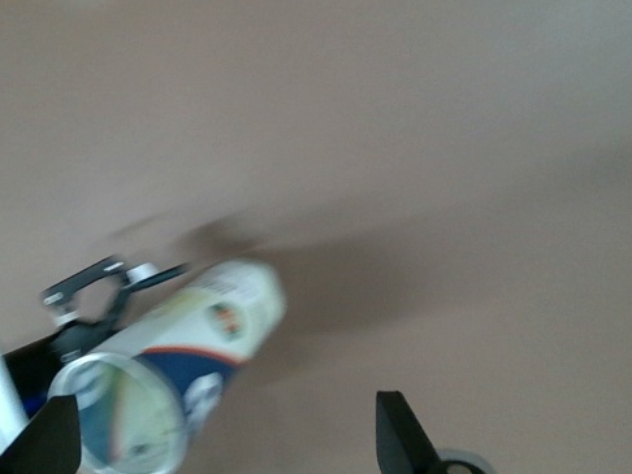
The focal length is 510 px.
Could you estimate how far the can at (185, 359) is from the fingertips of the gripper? About 12.9 centimeters straight-line.
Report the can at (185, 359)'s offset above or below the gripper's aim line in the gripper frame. It's 3.4 centimeters down.
